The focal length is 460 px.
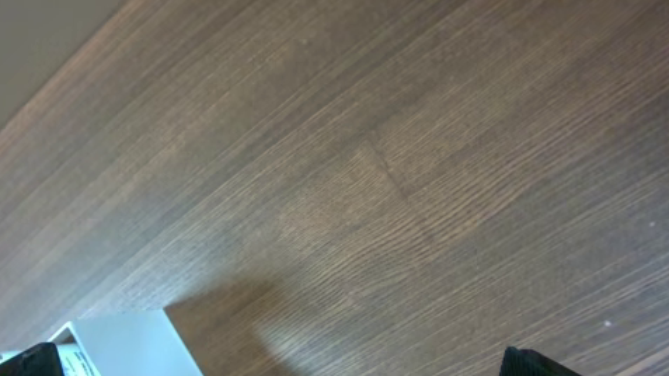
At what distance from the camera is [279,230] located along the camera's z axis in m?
0.369

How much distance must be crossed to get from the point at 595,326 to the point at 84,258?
1.396 ft

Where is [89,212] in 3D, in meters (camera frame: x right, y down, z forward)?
(-0.242, 0.024, 0.427)

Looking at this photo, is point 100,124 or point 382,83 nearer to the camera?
point 382,83

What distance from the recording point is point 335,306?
0.346 meters

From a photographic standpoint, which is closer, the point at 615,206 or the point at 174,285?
the point at 615,206

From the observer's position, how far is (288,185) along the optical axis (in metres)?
0.374

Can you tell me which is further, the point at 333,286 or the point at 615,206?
the point at 333,286

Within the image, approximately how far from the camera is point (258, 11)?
1.342 feet

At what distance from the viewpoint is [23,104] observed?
1.559ft

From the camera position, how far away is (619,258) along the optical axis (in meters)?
0.303

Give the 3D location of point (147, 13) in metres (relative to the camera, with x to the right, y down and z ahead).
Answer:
(-0.188, -0.176, 0.445)

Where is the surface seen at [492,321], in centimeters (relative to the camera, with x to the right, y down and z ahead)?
(10.7, 9.1, 31.6)

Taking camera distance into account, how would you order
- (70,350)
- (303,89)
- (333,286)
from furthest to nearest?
1. (303,89)
2. (333,286)
3. (70,350)

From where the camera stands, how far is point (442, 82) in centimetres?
35.3

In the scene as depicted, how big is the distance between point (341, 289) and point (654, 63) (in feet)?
0.850

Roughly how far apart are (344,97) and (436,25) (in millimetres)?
88

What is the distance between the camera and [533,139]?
0.329m

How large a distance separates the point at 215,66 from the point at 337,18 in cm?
11.8

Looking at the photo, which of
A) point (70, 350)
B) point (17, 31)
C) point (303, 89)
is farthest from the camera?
point (17, 31)

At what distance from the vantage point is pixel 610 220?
1.011ft

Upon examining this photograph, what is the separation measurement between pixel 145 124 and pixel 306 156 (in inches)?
6.74

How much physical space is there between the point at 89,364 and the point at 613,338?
338 mm
